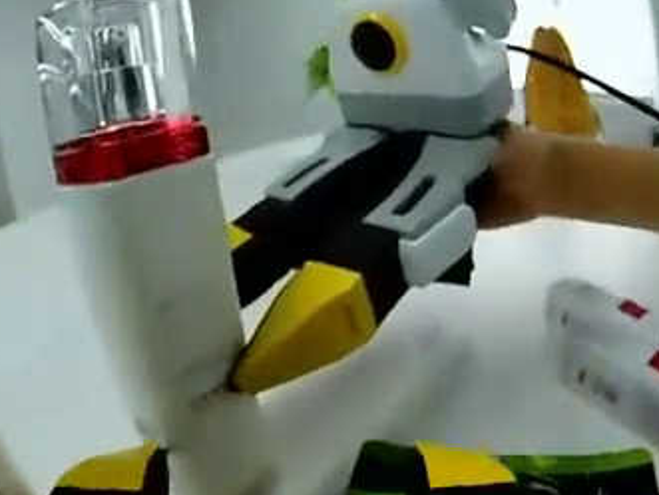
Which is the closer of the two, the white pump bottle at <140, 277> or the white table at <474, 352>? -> Pretty sure it's the white pump bottle.
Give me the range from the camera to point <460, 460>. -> Maybe 0.097 m.
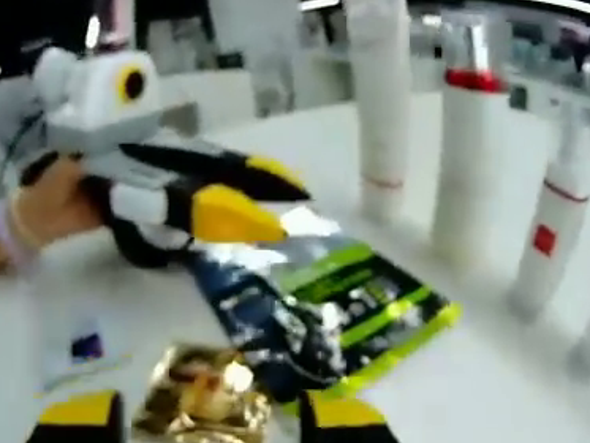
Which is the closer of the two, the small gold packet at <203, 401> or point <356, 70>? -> Pretty sure it's the small gold packet at <203, 401>.
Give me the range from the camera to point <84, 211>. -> Maybe 0.218 m.
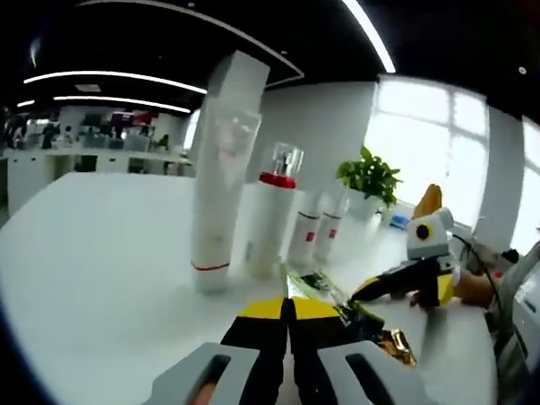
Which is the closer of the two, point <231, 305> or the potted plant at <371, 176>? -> Pretty sure it's point <231, 305>.
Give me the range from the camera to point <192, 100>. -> Maybe 4.339 m.
